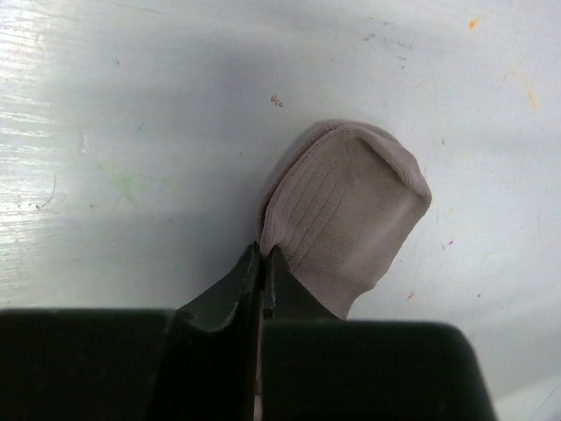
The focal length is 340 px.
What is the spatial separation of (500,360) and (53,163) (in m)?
0.36

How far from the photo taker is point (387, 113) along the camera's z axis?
0.16m

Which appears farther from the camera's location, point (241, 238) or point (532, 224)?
point (532, 224)

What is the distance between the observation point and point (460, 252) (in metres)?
0.22

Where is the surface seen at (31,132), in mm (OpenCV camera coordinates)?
(-76, -25, 104)

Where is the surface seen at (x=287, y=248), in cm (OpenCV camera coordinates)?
(0.4, 1.6, 15.5)

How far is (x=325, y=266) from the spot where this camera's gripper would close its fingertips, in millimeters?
35

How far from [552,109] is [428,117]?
0.10m

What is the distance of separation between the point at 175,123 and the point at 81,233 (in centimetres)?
5.1

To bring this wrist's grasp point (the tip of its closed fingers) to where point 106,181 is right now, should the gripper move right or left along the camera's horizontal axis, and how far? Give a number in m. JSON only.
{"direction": "left", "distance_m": 0.054}

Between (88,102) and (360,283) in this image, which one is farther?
(360,283)

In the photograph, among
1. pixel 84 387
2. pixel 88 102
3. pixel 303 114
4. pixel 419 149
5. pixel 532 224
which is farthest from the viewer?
pixel 532 224

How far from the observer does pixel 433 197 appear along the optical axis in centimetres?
19.1

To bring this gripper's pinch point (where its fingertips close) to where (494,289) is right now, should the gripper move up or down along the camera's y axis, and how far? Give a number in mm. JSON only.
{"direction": "down", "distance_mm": 40}

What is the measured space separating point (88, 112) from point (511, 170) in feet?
0.76

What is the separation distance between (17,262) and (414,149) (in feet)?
0.57

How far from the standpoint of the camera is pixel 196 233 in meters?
0.14

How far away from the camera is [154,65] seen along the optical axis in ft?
0.37

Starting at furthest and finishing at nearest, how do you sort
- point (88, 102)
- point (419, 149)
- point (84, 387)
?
point (419, 149) → point (88, 102) → point (84, 387)

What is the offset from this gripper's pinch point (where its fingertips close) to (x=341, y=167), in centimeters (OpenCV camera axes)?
(3.4, -3.8, 0.4)

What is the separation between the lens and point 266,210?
147 mm

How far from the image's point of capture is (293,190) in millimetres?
147

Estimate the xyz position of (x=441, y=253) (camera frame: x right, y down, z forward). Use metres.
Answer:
(0.100, 0.025, 0.211)

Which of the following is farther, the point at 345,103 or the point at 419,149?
the point at 419,149

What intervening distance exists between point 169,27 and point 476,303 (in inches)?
10.28

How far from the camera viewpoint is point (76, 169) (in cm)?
11.3

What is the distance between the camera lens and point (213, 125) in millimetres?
127
